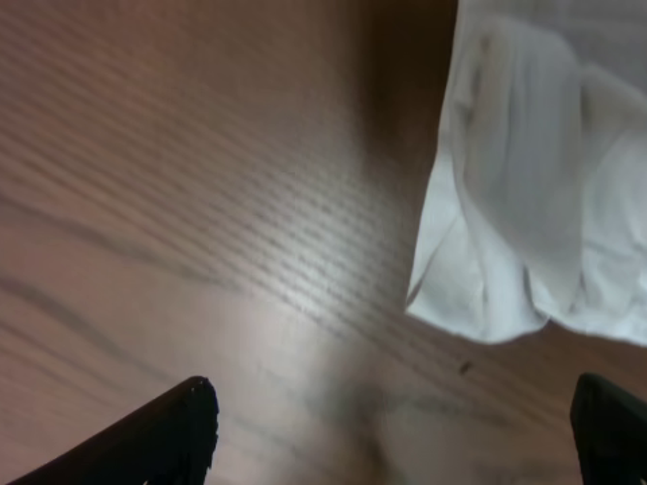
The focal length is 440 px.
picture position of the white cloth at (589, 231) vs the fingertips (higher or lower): Higher.
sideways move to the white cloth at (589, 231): 8.6 centimeters right.
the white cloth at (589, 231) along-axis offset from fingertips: 9.6 centimeters.
